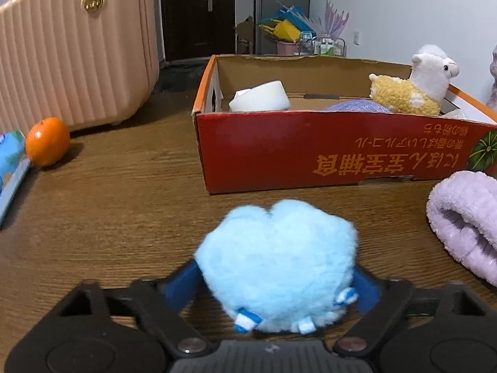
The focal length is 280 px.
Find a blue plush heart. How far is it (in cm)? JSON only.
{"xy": [277, 265], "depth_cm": 12.2}
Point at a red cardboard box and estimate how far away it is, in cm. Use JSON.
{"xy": [348, 158], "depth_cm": 20.9}
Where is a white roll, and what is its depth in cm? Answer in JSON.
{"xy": [259, 96], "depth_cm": 25.1}
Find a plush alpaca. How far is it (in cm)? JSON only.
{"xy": [417, 86], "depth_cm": 30.1}
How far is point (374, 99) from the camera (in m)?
0.35
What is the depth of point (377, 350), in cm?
6.0
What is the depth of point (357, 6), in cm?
137.7
